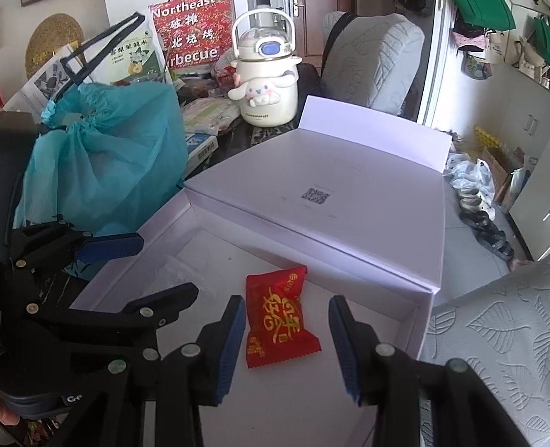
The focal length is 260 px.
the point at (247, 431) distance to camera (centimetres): 13.1
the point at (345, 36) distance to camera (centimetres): 47.0
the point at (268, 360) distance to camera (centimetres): 16.0
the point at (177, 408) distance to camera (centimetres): 4.8
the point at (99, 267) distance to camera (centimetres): 19.9
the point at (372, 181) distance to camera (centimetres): 23.9
